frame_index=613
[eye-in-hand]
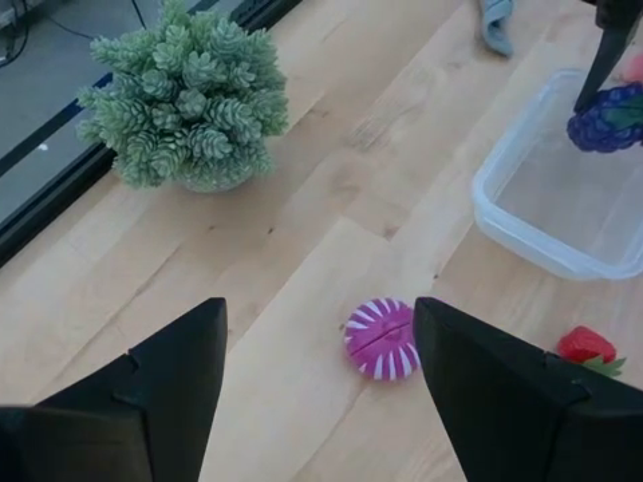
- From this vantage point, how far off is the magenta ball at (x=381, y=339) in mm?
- 283 mm
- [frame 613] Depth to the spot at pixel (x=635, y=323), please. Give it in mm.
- 329 mm
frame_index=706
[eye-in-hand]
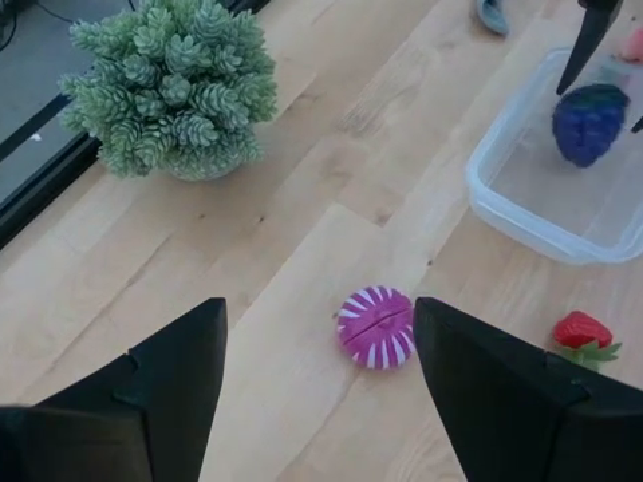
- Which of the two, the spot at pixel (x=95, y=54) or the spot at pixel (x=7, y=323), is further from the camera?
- the spot at pixel (x=7, y=323)
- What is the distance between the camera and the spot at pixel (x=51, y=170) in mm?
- 363 mm
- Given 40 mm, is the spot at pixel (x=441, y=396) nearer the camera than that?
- no
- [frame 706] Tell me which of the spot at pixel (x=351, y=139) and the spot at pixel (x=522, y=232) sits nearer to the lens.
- the spot at pixel (x=522, y=232)
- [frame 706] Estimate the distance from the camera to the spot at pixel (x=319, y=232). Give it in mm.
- 351 mm
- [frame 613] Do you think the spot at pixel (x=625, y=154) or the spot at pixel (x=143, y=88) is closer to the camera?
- the spot at pixel (x=143, y=88)
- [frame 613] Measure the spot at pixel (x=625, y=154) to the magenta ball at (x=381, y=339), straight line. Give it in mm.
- 290 mm
